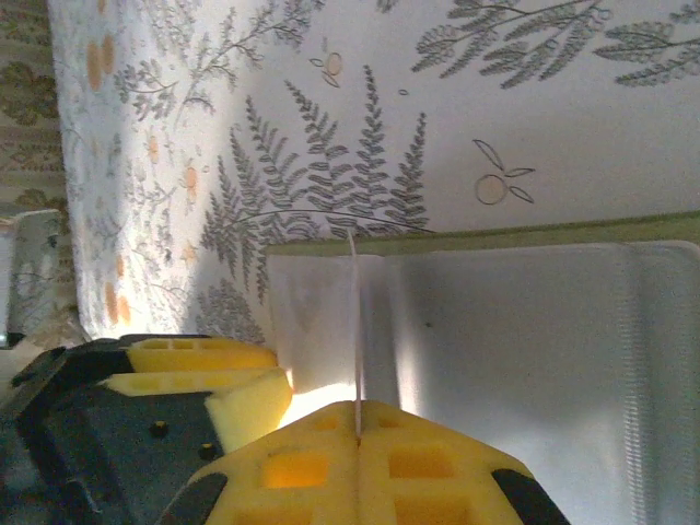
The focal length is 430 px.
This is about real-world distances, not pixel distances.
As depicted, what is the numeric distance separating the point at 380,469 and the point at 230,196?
0.17 meters

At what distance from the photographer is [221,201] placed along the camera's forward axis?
0.705 ft

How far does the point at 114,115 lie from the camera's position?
0.32 meters

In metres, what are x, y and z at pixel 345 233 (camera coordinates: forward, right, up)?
(0.152, -0.003, 0.010)

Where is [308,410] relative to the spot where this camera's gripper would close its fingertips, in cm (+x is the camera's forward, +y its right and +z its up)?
(7.5, -1.9, -2.3)

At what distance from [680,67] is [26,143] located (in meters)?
0.61

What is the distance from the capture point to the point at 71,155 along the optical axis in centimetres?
43.1

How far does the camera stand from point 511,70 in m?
0.10

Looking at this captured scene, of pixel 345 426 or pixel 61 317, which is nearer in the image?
pixel 345 426

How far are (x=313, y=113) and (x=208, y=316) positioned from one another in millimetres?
140

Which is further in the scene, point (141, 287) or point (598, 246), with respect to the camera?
point (141, 287)

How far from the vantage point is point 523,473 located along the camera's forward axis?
6.2 centimetres

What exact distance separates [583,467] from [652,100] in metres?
0.08

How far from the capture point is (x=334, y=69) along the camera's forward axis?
0.478 ft

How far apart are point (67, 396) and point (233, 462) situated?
0.10 m

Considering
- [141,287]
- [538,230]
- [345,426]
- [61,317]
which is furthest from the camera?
[61,317]

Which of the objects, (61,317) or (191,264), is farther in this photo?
(61,317)

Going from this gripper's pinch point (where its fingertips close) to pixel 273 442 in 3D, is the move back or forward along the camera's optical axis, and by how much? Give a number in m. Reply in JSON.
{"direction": "back", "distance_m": 0.020}

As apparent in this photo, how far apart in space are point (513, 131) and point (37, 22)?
1.942 ft

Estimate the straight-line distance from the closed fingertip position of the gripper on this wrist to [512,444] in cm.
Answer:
4.0

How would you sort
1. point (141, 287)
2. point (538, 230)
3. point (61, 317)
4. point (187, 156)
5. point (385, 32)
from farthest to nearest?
1. point (61, 317)
2. point (141, 287)
3. point (187, 156)
4. point (385, 32)
5. point (538, 230)

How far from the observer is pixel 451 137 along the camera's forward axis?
117mm

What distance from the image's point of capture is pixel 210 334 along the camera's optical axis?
245mm

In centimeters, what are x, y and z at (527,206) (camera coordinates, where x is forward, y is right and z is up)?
(10.4, 4.2, 1.4)

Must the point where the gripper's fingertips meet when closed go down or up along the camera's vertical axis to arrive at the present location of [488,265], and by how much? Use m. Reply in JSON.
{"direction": "up", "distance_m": 0.035}

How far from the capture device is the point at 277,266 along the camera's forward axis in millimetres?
183

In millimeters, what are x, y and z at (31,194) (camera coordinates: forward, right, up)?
(503, -384, 81)
